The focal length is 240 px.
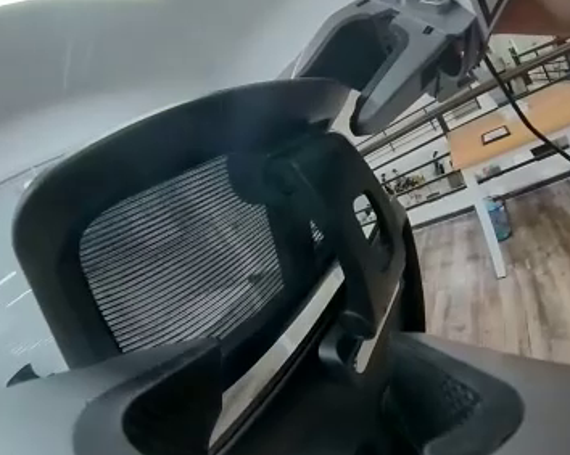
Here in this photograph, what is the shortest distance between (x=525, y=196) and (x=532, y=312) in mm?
1157

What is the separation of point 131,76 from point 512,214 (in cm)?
358.9

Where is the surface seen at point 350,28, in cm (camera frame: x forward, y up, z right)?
(15.3, 15.9, 4.8)

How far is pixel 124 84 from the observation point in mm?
1958

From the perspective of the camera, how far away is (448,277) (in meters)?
1.308

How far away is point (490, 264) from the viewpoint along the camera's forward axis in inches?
44.95

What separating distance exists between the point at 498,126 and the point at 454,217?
1.040m

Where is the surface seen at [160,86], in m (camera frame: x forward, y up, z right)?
(2.221, 1.468, -1.347)

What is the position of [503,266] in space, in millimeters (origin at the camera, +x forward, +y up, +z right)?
(985, -220, 1148)

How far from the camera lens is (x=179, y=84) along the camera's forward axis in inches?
94.17

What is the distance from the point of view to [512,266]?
100.9cm

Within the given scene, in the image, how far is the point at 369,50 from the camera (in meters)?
0.164

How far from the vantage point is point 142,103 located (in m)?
2.055

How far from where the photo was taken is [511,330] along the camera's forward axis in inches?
29.85

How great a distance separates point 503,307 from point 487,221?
0.441 m

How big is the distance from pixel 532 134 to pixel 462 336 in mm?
976

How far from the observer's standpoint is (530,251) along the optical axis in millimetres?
978
